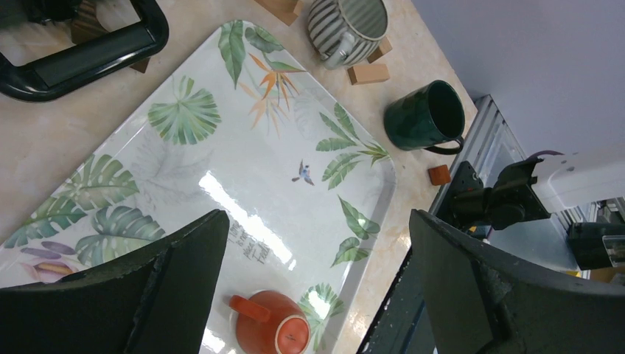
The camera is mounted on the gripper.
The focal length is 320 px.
**Between the wooden block located at (370,73) and the orange mug, which object is the closer one to the gripper's fingertips?**
orange mug

**Determine if the tray located at (242,143) sits right or left of the wooden block located at (370,73) in the picture.**
left

**To put the tray located at (242,143) at the wooden block located at (370,73), which way in the frame must it move? Answer with up or down.**
up

